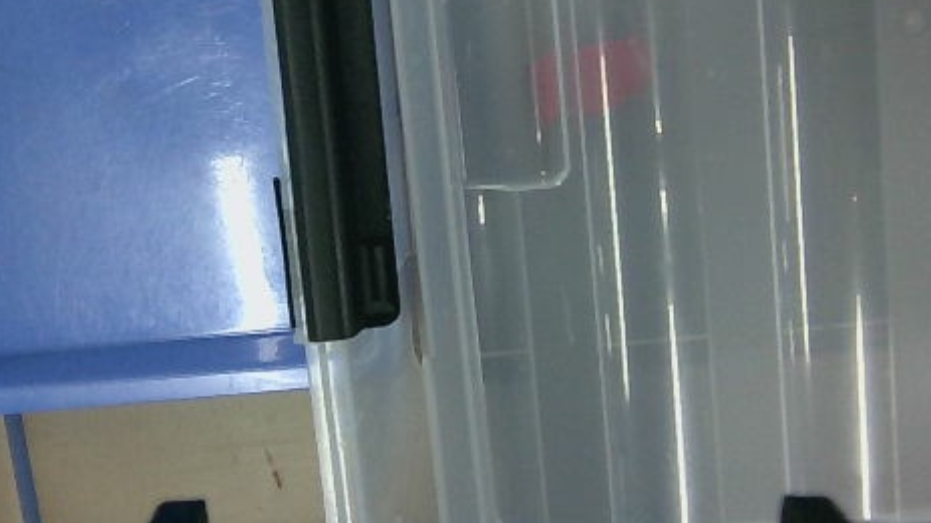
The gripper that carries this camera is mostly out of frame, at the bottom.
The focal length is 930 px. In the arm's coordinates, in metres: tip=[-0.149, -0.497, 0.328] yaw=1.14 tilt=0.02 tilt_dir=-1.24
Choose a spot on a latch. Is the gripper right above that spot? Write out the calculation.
Latch: pixel (326, 69)
Spot straight below the gripper: (462, 206)
Gap right in the picture ≈ -0.048 m
Gap up in the picture ≈ 0.074 m
Picture right, in the arm's axes = (cos(yaw), sin(yaw)) = (cos(1.14), sin(1.14)) = (0.418, 0.909)
Picture up, in the arm's axes = (-sin(yaw), cos(yaw)) = (-0.909, 0.418)
Move = gap right * picture right + gap up * picture up = -0.048 * (0.418, 0.909) + 0.074 * (-0.909, 0.418) = (-0.087, -0.013) m
New position = tip + move = (-0.149, -0.497) + (-0.087, -0.013) = (-0.236, -0.510) m
Distance to move = sqrt((-0.087)^2 + (-0.013)^2) = 0.088 m
Lined up (within 0.02 m)? 0.088 >= 0.02, so no
